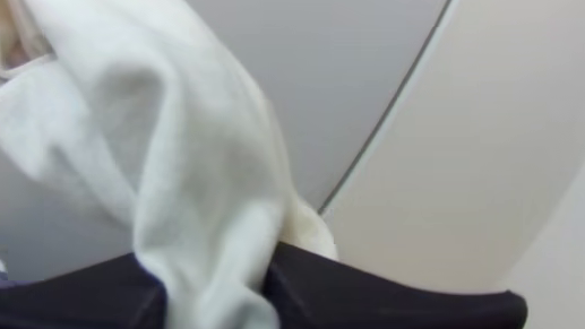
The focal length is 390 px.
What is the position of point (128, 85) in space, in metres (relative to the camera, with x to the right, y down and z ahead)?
(-0.034, -0.017, 0.076)

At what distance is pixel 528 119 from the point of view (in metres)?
0.78

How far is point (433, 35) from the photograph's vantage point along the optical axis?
21.46 inches

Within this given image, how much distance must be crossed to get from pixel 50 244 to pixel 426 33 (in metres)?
0.63

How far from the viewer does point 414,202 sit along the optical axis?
2.340ft

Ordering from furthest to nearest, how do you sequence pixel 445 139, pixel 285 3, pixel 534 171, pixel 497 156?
pixel 534 171 > pixel 497 156 > pixel 445 139 > pixel 285 3

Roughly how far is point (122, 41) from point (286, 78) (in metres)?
0.42

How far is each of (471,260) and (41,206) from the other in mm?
1014

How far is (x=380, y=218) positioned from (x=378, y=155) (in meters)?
0.14

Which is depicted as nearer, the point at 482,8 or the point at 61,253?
the point at 61,253

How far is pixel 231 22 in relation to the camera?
16.47 inches

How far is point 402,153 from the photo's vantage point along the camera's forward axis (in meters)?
0.63

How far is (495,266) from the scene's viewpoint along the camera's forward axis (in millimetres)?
1105

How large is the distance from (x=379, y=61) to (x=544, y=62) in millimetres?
488

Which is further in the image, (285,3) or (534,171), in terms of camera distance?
(534,171)

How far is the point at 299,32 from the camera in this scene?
0.46 metres

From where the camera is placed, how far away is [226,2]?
0.41 meters

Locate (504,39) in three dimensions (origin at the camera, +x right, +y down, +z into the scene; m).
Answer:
(0.398, -0.218, 0.613)

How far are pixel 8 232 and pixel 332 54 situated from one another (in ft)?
1.65

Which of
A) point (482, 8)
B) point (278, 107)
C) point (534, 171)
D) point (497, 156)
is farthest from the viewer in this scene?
point (534, 171)

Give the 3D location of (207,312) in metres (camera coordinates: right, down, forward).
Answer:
(-0.015, 0.028, 0.069)

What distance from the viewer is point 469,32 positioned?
56.6 cm

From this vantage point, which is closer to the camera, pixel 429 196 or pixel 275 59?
pixel 275 59
